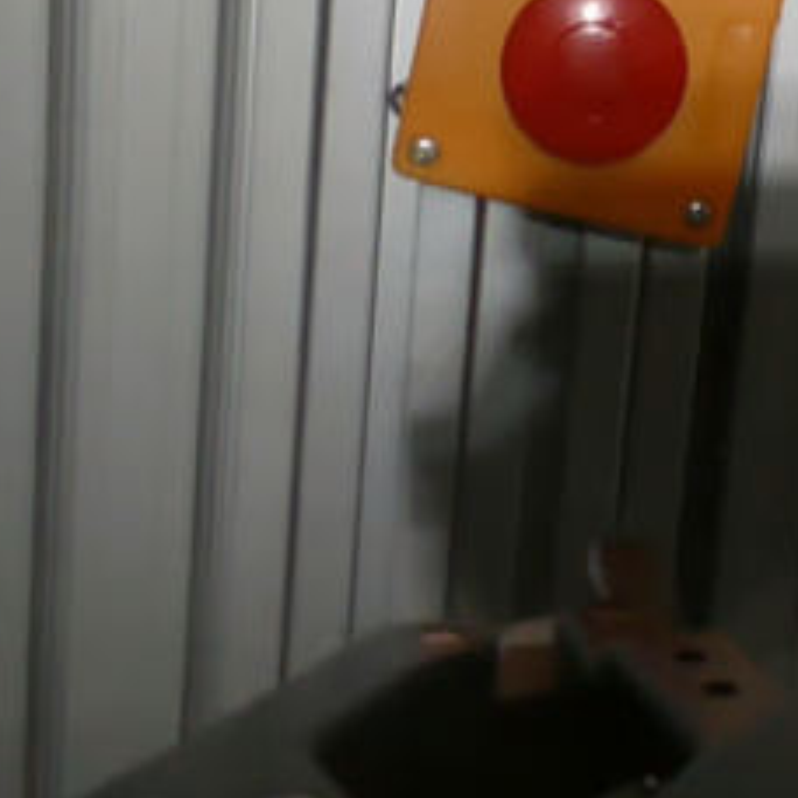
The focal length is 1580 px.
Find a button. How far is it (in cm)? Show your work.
Location: (589, 68)
Edge pixels: (502, 70), (687, 70)
Span in pixels = 687 − 502 = 185 px
Physical span ≈ 3.9 cm
Distance from the camera = focal length × physical span ÷ span in pixels = 1580 × 3.9 ÷ 185 = 33.3 cm
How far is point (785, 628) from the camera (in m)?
0.441
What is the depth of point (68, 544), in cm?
44.5
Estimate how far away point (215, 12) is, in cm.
41.7
